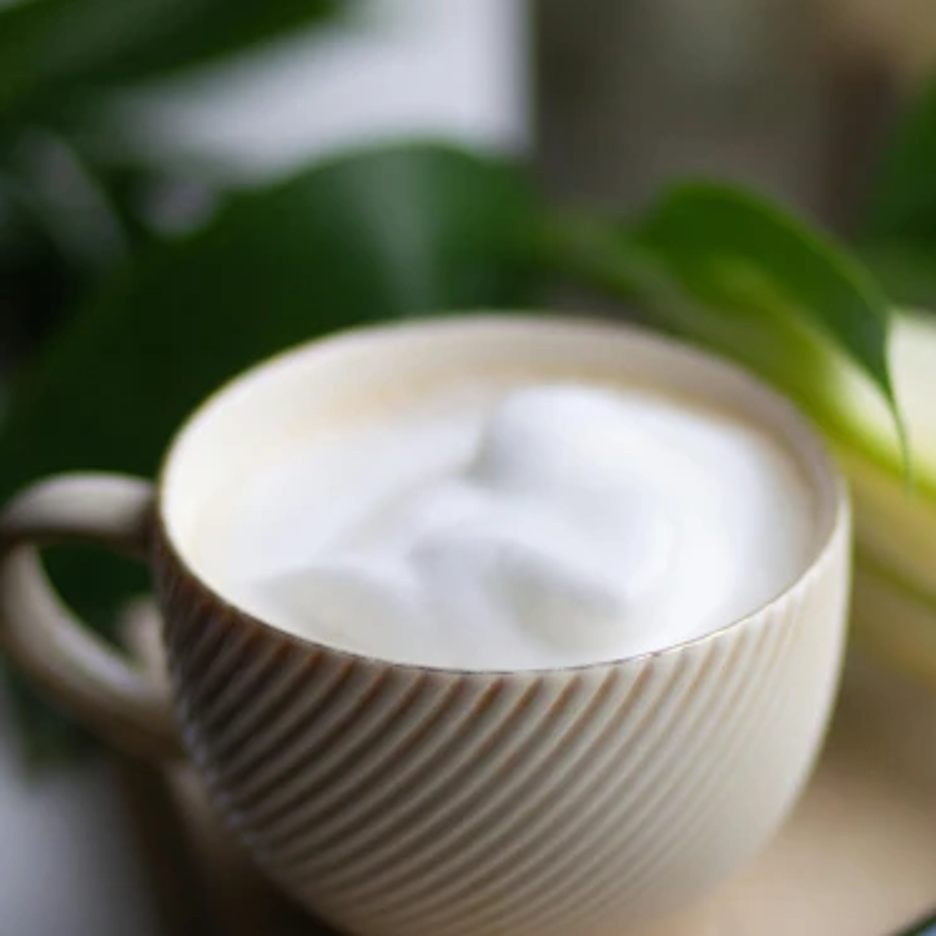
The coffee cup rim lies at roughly 52.0 cm from the camera.
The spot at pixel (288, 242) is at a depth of 56.9 cm.
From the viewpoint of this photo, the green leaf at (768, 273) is 54.1 cm away.
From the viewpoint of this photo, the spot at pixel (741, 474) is 49.1 cm away.
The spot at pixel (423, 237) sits 58.4 cm from the camera.
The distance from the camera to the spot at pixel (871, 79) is 69.4 cm.
